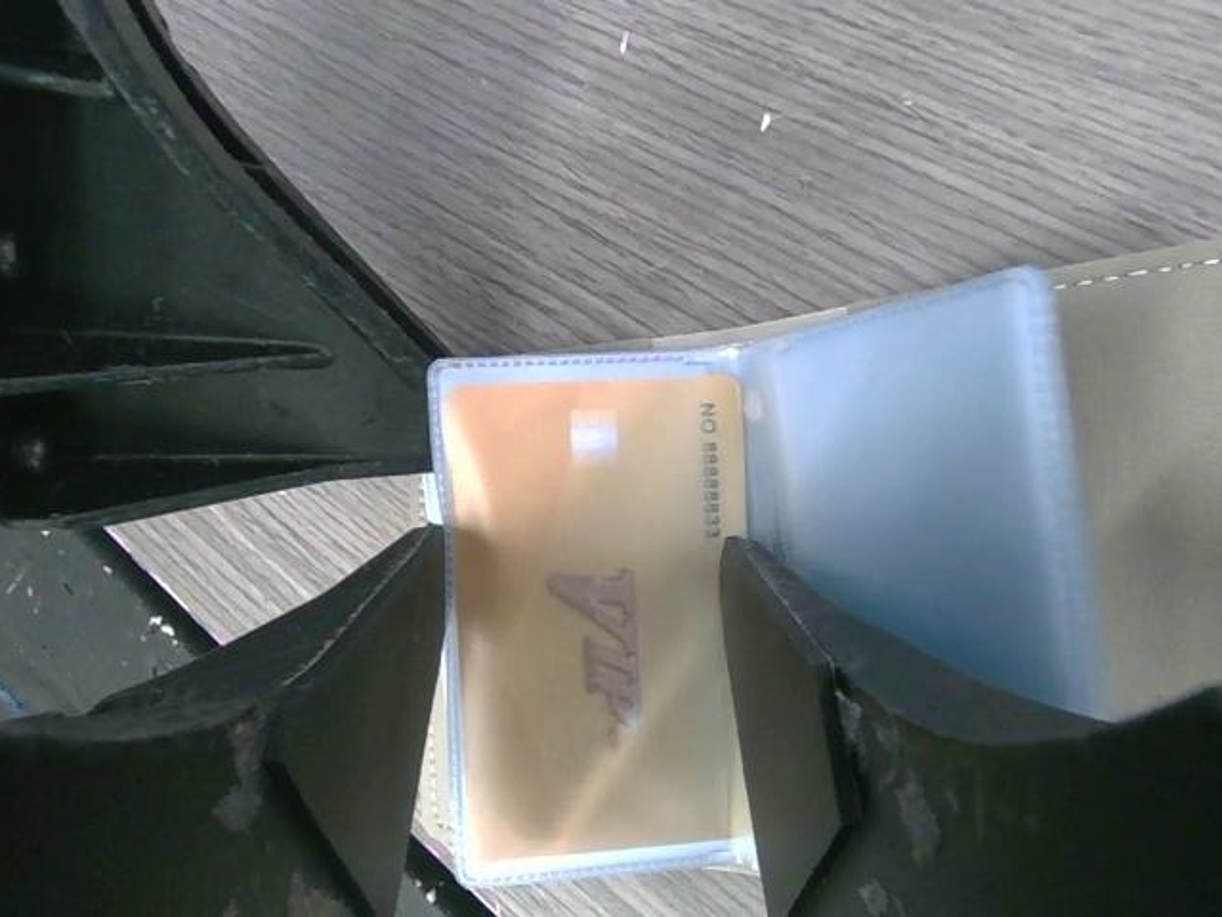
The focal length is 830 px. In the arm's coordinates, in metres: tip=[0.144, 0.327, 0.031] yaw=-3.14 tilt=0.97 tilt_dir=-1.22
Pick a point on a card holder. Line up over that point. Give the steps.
Card holder: pixel (1196, 440)
Where the gripper would land: (577, 554)
Offset right in the picture ≈ 0.097 m
Offset up in the picture ≈ 0.021 m
Picture right, in the arm's axes = (cos(yaw), sin(yaw)) = (cos(-3.14), sin(-3.14)) = (-1.000, -0.002)
Picture up, in the arm's axes = (-sin(yaw), cos(yaw)) = (0.002, -1.000)
Move = offset right × picture right + offset up × picture up = 0.097 × (-1.000, -0.002) + 0.021 × (0.002, -1.000) = (-0.097, -0.021) m
Goal = tip + move = (0.144, 0.327) + (-0.097, -0.021) = (0.047, 0.306) m
Length of the move = √((-0.097)² + (-0.021)²) = 0.099 m
Lined up before moving (within 0.02 m)? 0.099 ≥ 0.02, so no
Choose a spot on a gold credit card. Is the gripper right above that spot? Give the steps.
Gold credit card: pixel (590, 633)
Where the gripper would land: (577, 554)
Offset right in the picture ≈ 0.002 m
Offset up in the picture ≈ -0.015 m
Picture right, in the arm's axes = (cos(yaw), sin(yaw)) = (cos(-3.14), sin(-3.14)) = (-1.000, -0.002)
Picture up, in the arm's axes = (-sin(yaw), cos(yaw)) = (0.002, -1.000)
Move = offset right × picture right + offset up × picture up = 0.002 × (-1.000, -0.002) + (-0.015) × (0.002, -1.000) = (-0.002, 0.015) m
Goal = tip + move = (0.144, 0.327) + (-0.002, 0.015) = (0.142, 0.342) m
Length of the move = √((-0.002)² + 0.015²) = 0.015 m
Lined up (within 0.02 m)? 0.015 < 0.02, so yes
